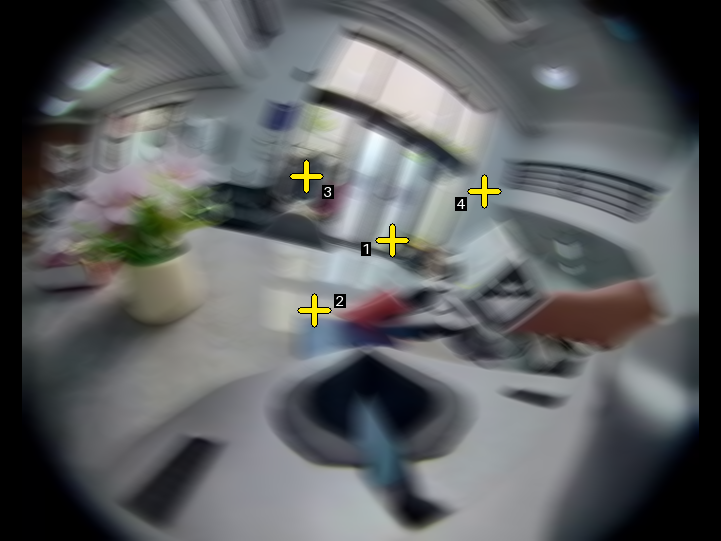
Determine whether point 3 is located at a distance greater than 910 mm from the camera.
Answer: yes
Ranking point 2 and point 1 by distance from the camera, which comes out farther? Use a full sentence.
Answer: Of the two, point 2 and point 1, the farther is point 1.
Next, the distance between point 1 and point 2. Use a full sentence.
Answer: In the real scene, point 1 and point 2 are separated by 3349 mm, point to point.
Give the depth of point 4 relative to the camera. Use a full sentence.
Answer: Point 4 is at a depth of 2954 mm.
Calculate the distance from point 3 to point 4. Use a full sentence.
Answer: Taking depth into account, point 3 and point 4 are 3797 mm apart.
